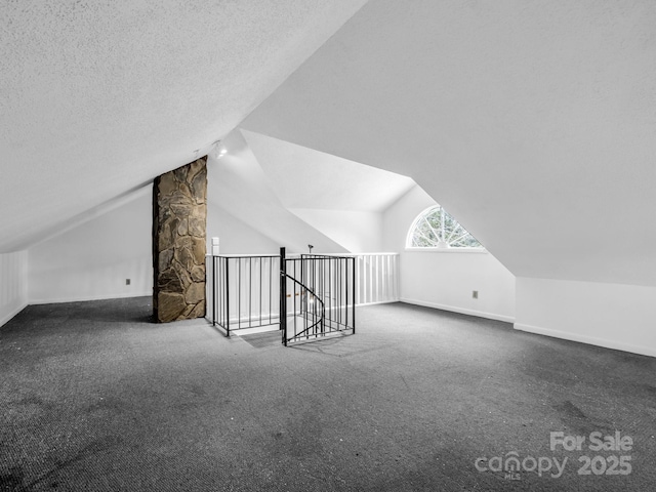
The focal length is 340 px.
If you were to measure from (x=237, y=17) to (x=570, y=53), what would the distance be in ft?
6.15

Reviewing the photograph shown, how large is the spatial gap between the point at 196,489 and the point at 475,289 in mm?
4965

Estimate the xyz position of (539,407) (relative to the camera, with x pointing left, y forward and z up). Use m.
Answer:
(-1.53, 2.44, -1.17)

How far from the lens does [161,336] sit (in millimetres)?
4223

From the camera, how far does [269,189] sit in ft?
18.8

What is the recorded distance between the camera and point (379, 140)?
3408mm

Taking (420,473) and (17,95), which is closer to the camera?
(17,95)

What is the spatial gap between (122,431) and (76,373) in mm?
1335

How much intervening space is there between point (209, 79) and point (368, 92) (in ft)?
4.66

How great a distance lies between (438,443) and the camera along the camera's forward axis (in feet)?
6.49

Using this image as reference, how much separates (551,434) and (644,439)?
1.73 ft

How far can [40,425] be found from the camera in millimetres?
2150

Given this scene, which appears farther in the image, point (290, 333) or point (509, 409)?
point (290, 333)

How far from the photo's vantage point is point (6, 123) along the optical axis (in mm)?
1152

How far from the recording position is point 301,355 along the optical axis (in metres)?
3.55

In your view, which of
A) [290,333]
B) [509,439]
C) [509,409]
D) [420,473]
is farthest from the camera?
[290,333]

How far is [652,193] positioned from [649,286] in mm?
1613

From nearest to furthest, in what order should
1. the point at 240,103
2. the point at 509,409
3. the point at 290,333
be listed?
the point at 509,409 < the point at 240,103 < the point at 290,333

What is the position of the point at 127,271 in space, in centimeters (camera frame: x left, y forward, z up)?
(442, 743, -55)

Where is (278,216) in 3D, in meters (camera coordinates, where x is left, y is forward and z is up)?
(1.00, 6.79, 0.59)

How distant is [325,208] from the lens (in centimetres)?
655

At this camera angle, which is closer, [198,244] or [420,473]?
[420,473]

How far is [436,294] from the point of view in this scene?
614cm
